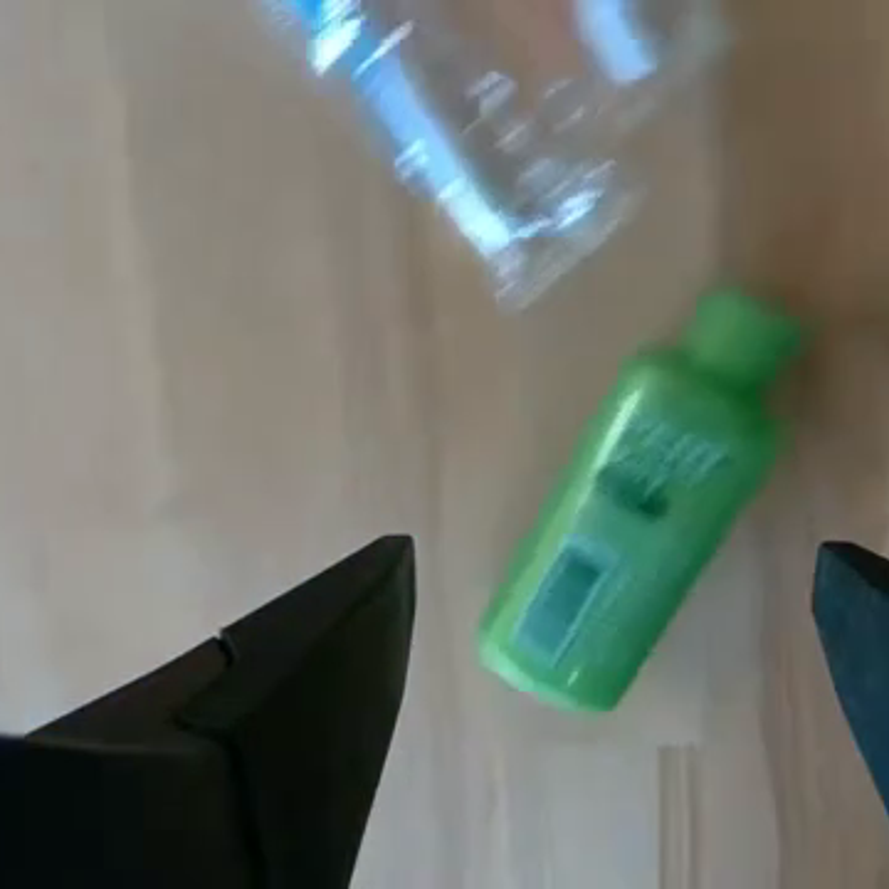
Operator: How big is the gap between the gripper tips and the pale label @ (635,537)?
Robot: 5.5 cm
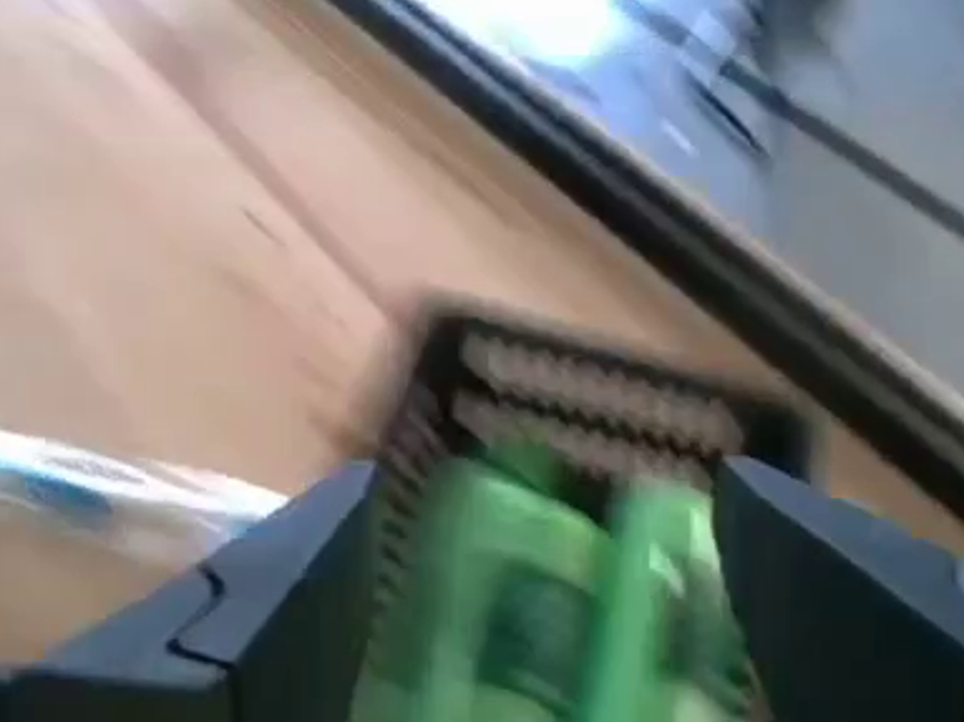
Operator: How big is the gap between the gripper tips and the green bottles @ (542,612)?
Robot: 8.3 cm
